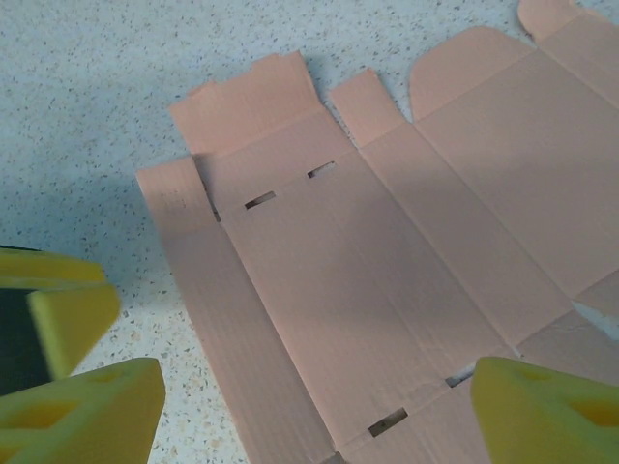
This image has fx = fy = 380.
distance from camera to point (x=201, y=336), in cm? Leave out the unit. 22.6
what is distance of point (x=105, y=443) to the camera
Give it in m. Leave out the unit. 0.071
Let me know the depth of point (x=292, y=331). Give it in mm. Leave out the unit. 217
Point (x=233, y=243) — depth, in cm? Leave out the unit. 24.5
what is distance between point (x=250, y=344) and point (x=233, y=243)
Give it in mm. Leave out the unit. 66
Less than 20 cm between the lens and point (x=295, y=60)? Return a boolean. false
